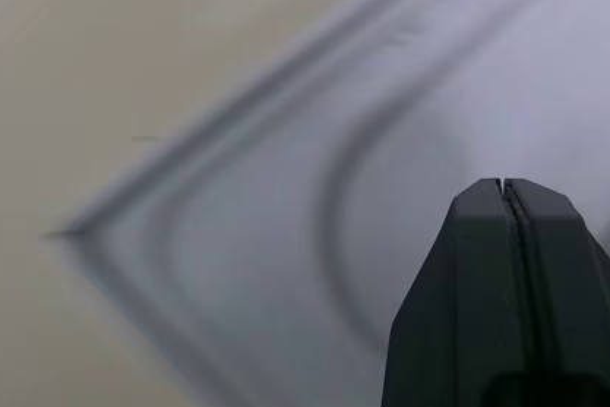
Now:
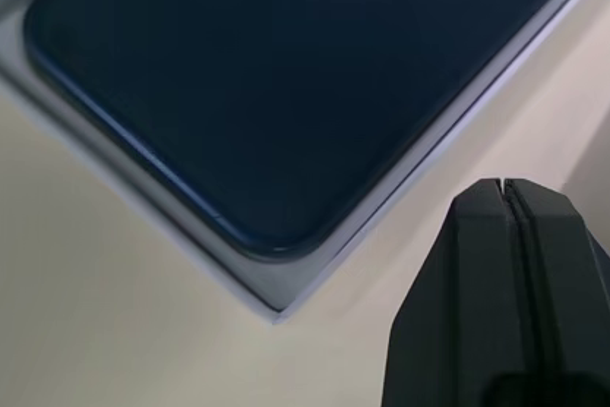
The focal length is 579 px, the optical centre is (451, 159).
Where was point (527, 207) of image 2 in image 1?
on the gripper
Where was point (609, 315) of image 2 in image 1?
on the gripper
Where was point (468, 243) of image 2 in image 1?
on the gripper
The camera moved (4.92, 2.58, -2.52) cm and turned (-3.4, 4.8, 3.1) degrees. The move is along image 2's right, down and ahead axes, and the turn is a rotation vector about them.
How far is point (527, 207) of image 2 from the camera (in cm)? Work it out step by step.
Same point in image 1: it moves with the camera, so can't triangulate
Depth by eye ≈ 8.0 cm
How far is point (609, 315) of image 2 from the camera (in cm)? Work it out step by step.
Same point in image 1: it moves with the camera, so can't triangulate
Depth by eye ≈ 6.3 cm
